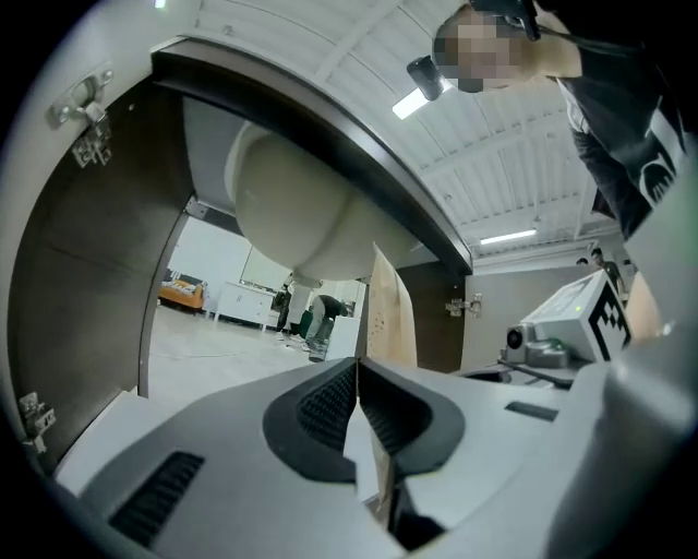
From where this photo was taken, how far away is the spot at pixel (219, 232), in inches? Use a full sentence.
Relative to the camera, the spot at pixel (219, 232) sits at a depth of 117.2 inches.
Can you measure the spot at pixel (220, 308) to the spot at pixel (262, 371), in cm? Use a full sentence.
The spot at pixel (220, 308) and the spot at pixel (262, 371) are 224.1 centimetres apart.
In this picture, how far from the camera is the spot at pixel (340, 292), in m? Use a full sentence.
The spot at pixel (340, 292) is at a depth of 4.872 metres.
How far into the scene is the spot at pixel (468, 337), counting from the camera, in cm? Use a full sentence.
Relative to the camera, the spot at pixel (468, 337) sits at a depth of 35.4 centimetres.
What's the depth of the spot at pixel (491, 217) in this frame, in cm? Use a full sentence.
The distance between the lens and the spot at pixel (491, 217) is 260.5 centimetres.
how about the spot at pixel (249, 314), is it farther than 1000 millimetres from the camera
Yes.
